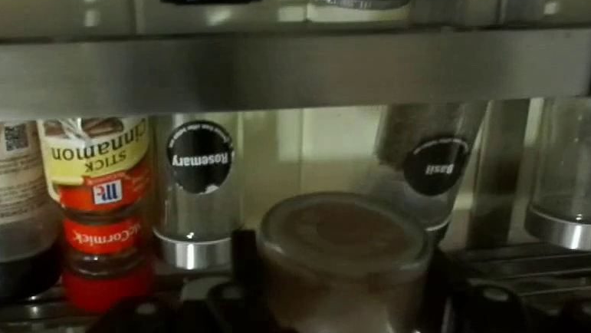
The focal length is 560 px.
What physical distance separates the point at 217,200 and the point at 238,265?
10.7 cm

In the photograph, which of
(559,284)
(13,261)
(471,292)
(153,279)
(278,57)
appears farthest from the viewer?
(559,284)

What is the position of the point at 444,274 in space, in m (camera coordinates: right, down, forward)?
(0.036, 0.026, 0.140)

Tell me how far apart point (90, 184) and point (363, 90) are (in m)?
0.110

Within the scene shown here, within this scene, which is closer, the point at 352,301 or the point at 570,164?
the point at 352,301

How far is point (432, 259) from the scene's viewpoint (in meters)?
0.148

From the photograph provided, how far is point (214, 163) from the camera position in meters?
0.234

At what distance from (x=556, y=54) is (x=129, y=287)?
0.196 metres

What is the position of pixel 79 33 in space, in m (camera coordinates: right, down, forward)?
(-0.100, -0.062, 0.254)

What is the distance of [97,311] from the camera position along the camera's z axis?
250 mm

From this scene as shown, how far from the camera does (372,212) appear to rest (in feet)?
0.549

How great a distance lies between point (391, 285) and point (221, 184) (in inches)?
4.50

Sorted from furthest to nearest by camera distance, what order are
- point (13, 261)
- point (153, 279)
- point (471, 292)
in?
1. point (153, 279)
2. point (13, 261)
3. point (471, 292)

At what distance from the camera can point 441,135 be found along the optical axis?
252 millimetres

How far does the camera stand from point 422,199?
269 millimetres

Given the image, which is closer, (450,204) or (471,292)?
(471,292)

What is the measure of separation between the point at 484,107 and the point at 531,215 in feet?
0.250

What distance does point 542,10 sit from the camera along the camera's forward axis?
12.17 inches

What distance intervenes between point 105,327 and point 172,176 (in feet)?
0.440

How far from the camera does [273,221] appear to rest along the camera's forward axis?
0.158 m

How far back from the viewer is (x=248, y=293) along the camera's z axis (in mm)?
122

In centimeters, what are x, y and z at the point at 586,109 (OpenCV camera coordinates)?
(12.7, -2.4, 27.0)
